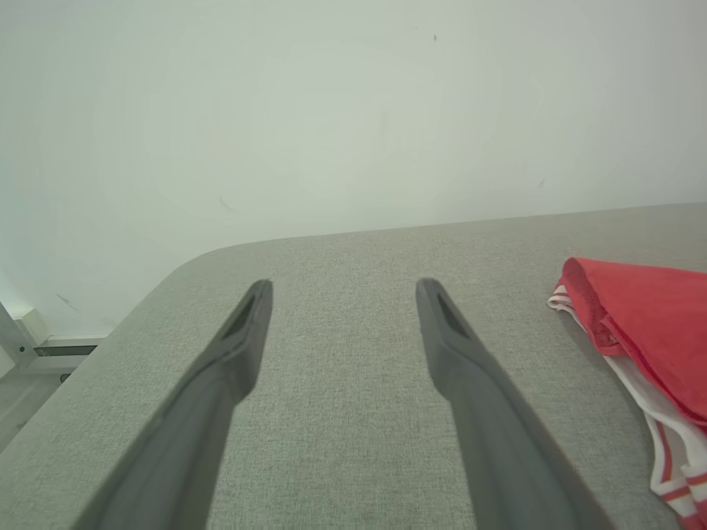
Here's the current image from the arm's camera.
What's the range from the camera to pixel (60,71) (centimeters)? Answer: It's about 61.1 cm away.
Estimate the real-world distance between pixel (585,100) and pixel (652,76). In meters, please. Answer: About 0.105 m, straight-line.
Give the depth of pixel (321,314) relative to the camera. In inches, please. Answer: It's about 13.3 in away.
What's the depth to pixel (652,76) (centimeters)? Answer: It's about 57.7 cm away.
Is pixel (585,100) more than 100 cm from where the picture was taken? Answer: No.
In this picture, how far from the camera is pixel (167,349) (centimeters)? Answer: 33.4 cm, roughly.
